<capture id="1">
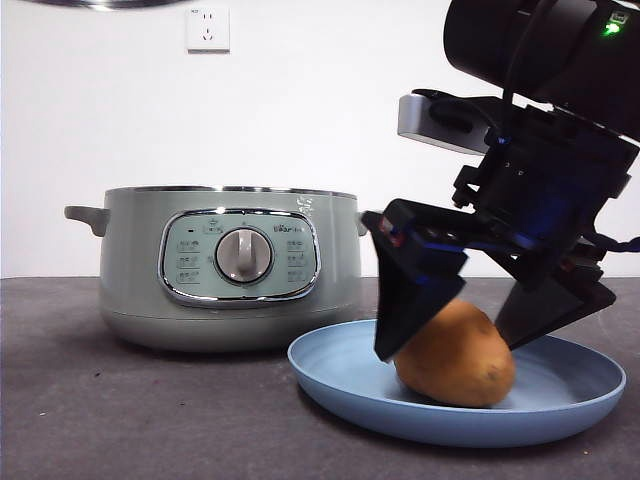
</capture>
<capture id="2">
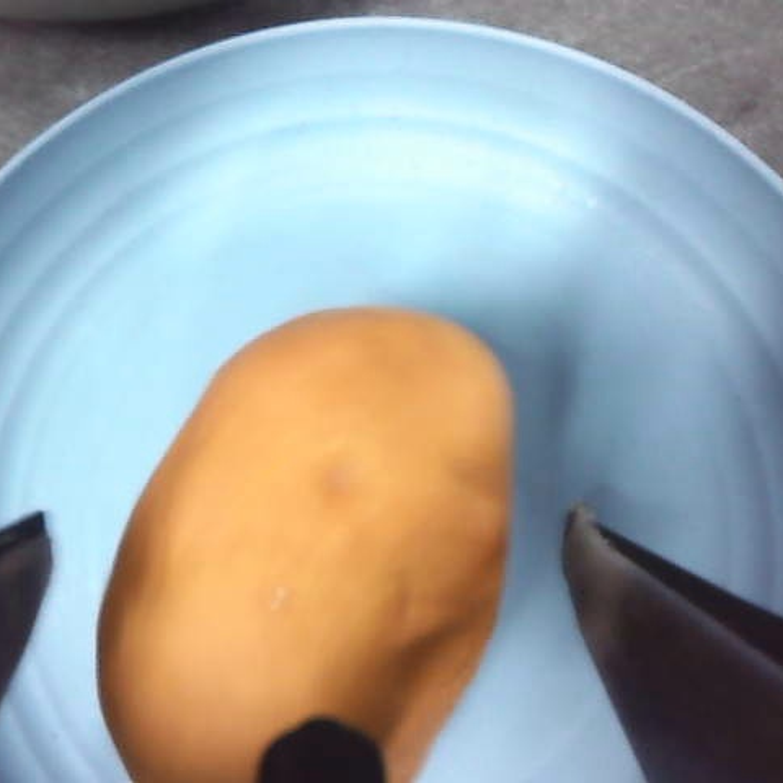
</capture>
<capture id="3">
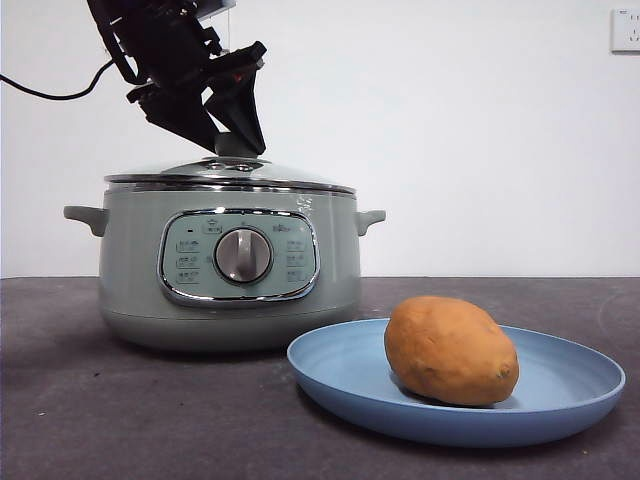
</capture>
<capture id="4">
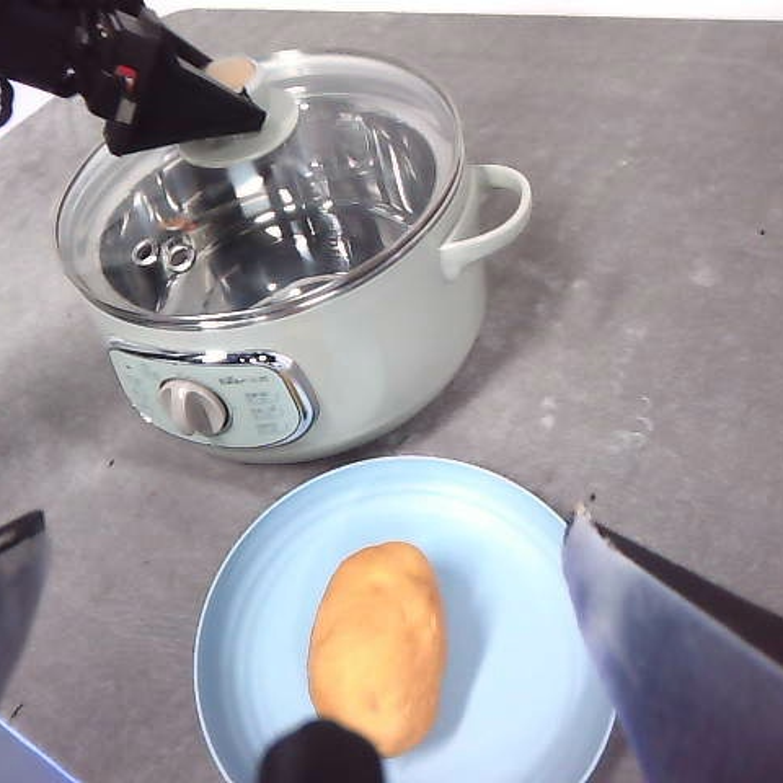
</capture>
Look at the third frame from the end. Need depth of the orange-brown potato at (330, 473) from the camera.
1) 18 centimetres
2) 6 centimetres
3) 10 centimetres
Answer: 3
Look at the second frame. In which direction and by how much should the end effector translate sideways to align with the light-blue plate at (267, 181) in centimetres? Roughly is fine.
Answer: 1 centimetre to the left
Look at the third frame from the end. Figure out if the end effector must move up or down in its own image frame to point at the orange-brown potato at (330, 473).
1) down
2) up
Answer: 2
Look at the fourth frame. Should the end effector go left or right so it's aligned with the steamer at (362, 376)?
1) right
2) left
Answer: 1
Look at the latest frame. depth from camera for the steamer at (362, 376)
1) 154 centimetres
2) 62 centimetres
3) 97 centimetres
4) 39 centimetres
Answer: 4
